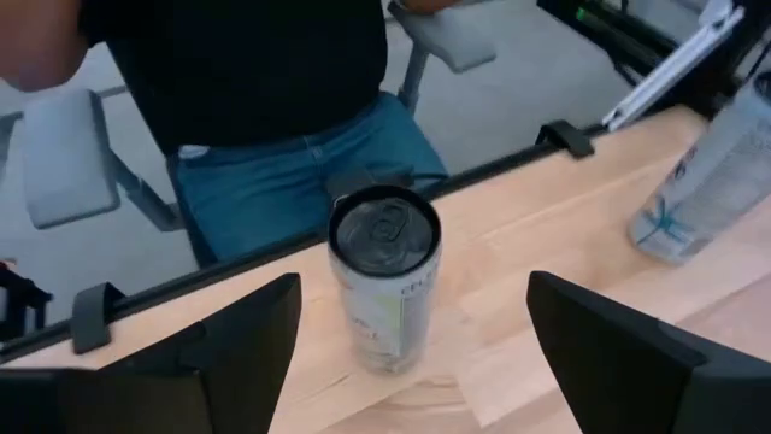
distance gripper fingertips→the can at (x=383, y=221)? 8.5cm
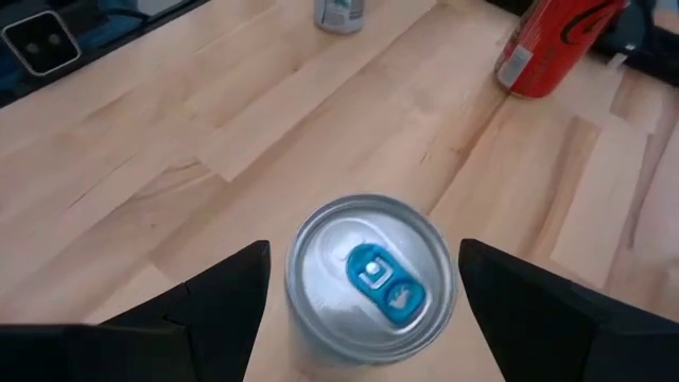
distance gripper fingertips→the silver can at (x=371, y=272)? 0.8cm
